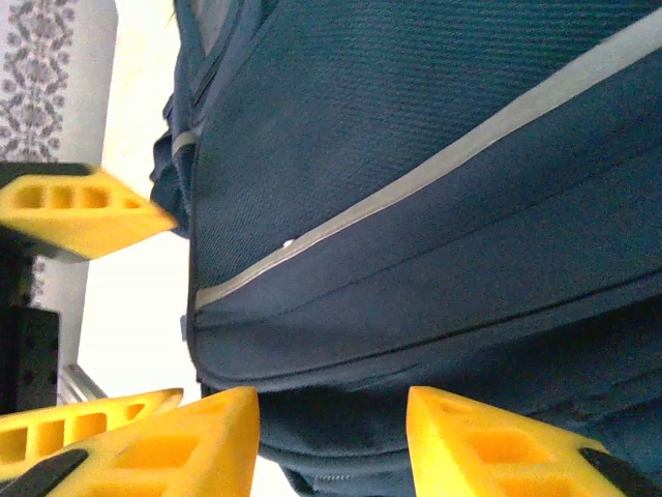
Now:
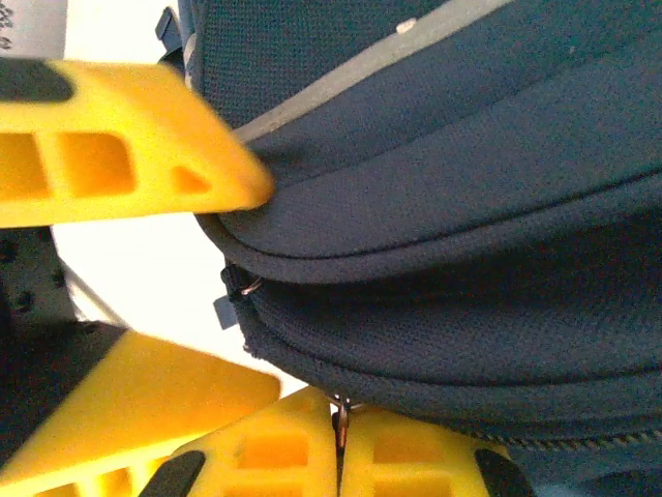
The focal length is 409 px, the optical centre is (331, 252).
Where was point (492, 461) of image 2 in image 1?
on the gripper
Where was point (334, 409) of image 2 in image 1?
moved
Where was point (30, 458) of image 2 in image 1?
out of view
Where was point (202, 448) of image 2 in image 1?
on the gripper
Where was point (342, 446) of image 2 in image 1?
on the gripper
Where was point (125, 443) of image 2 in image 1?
out of view
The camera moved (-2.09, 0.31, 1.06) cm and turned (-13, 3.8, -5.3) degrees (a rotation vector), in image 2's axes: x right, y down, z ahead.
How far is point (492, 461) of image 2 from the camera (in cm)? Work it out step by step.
Match in image 1: it moves with the camera, so can't triangulate
Estimated depth: about 6.0 cm
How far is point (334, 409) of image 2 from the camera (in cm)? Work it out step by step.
Match in image 1: it moved, so can't triangulate
Estimated depth: about 7.8 cm
